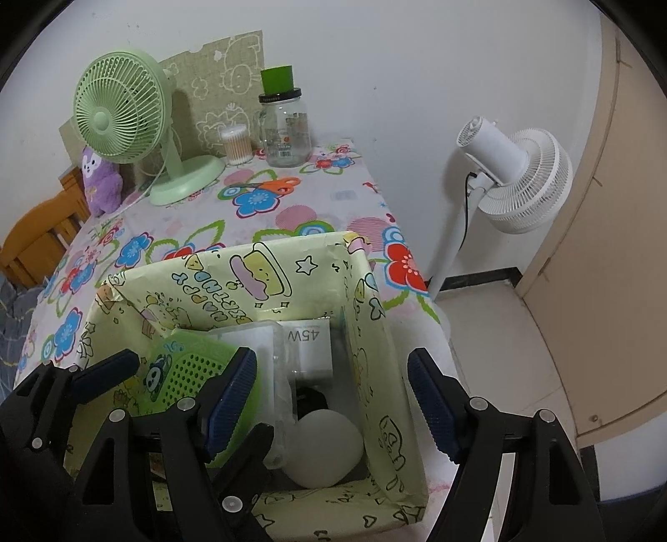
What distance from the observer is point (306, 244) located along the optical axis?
150mm

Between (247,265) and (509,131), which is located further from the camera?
(509,131)

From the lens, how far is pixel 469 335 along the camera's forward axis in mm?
986

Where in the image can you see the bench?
(43, 239)

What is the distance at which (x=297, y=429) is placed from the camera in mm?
139

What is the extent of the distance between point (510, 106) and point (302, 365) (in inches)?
31.27

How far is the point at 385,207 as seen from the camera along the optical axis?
12.96 inches

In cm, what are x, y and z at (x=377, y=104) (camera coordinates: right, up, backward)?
(10.1, 40.6, -46.6)

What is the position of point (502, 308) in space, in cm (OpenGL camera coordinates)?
(82.7, -11.1, -104.5)

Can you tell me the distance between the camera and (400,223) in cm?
75.0

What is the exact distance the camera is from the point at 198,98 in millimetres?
387

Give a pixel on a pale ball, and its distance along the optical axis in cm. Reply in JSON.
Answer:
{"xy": [325, 446], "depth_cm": 13.3}

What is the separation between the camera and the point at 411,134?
0.531m

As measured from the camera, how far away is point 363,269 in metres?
0.132

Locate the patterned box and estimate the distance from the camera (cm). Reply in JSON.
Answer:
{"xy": [375, 334], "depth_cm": 11.3}

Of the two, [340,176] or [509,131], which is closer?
[340,176]

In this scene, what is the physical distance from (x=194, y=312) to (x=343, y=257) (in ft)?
0.389

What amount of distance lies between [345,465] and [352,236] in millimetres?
138

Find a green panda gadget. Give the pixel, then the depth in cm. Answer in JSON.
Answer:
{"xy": [184, 371], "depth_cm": 12.5}

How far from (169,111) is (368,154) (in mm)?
454

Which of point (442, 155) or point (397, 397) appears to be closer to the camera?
point (397, 397)
